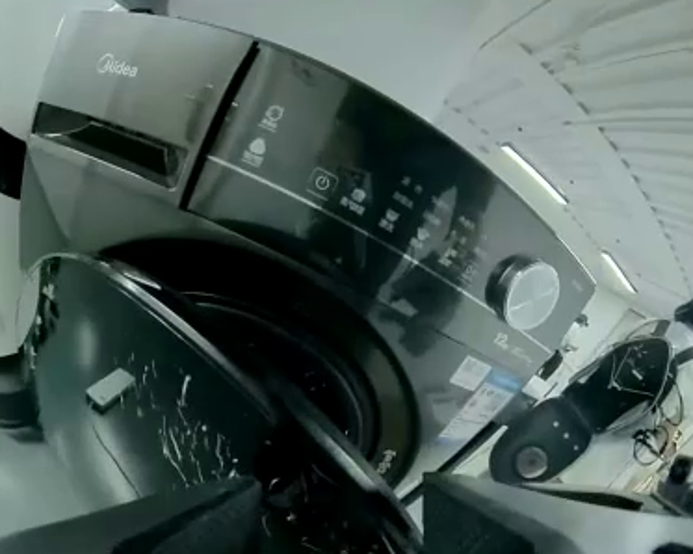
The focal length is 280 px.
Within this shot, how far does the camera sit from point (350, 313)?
22.7 centimetres

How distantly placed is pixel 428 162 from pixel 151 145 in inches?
8.05

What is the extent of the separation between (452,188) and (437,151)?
0.03 metres

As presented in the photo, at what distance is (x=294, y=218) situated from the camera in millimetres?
204

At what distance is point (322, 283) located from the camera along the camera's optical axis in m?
0.22

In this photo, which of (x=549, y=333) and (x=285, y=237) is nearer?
(x=285, y=237)

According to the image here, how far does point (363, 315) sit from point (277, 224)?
3.84 inches

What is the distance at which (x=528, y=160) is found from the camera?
11.422 ft

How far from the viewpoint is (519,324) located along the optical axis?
0.23 m

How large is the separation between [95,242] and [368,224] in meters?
0.23

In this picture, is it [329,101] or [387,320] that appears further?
[387,320]

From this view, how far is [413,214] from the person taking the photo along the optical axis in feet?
0.69

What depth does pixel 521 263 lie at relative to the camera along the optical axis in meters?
0.23

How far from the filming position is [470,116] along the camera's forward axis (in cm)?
350.5

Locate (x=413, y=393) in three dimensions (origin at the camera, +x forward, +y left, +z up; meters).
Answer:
(0.253, -0.067, -0.112)

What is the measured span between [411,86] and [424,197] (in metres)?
1.69

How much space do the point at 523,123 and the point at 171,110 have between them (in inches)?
150.18

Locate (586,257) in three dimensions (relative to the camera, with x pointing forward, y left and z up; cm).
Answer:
(426.8, -431.7, 54.9)

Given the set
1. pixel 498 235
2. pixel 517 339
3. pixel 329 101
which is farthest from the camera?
pixel 517 339

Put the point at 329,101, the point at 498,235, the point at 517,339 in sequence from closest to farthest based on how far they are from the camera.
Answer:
1. the point at 329,101
2. the point at 498,235
3. the point at 517,339

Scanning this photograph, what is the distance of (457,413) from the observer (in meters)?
0.27

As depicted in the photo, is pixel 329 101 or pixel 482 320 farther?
pixel 482 320

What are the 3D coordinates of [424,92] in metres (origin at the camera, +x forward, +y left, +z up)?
(1.529, -0.443, 1.094)
